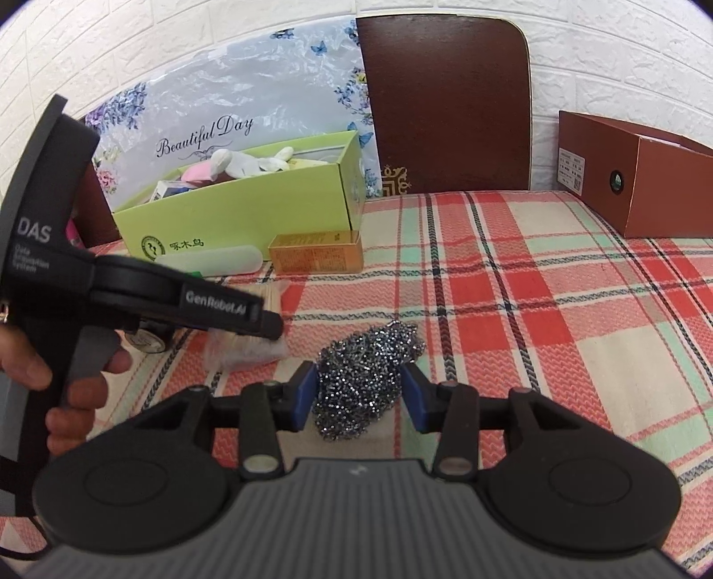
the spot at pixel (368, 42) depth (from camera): 322 mm
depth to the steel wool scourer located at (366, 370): 136 mm
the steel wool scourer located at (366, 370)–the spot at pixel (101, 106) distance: 602 mm
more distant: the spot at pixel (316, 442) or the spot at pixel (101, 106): the spot at pixel (101, 106)
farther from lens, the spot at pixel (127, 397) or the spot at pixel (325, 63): the spot at pixel (325, 63)
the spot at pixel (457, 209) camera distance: 349 mm
